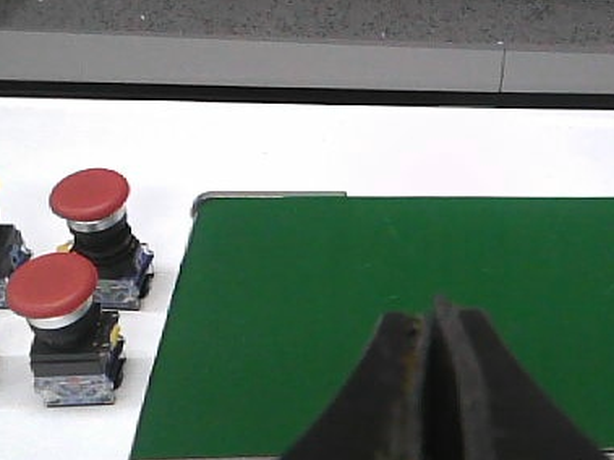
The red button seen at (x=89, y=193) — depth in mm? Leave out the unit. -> 403
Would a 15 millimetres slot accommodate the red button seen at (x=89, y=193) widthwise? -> no
